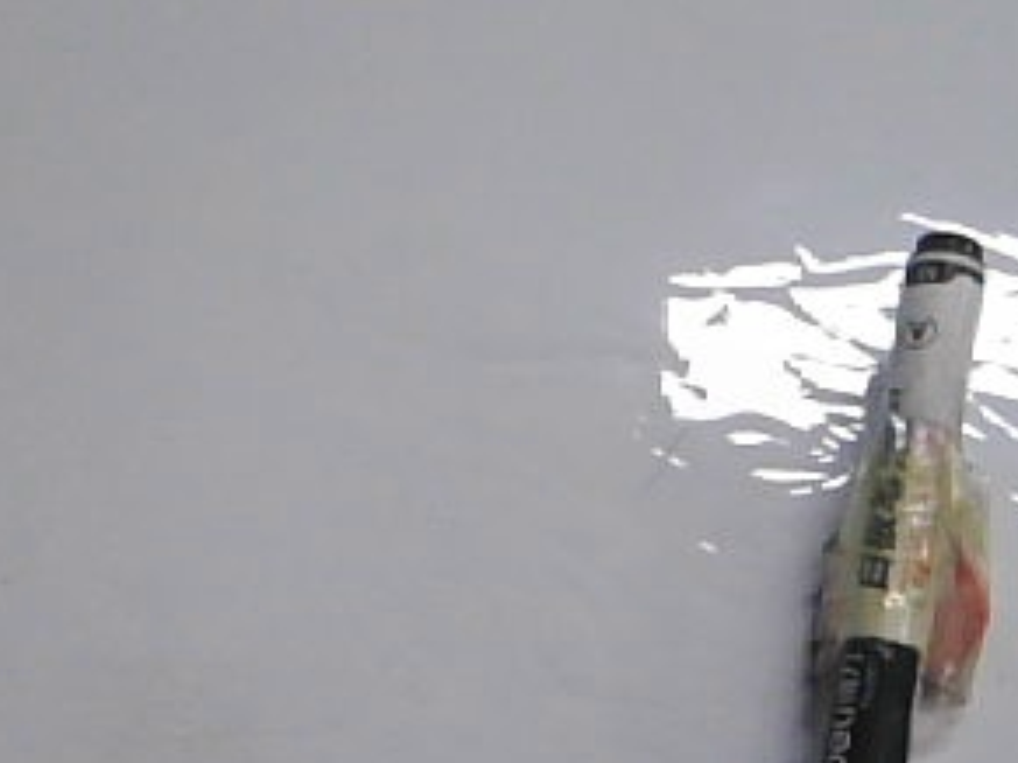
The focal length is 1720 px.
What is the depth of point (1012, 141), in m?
0.360
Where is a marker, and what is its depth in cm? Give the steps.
Pixel: (900, 596)
Edge pixels: (822, 605), (987, 613)
Span in pixels = √((987 - 822)² + (613 - 605)²) = 165 px
True span ≈ 3.1 cm
Depth = focal length × true span / span in pixels = 1720 × 3.1 / 165 = 32.3 cm
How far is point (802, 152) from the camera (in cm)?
35.9
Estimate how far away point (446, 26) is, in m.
0.369
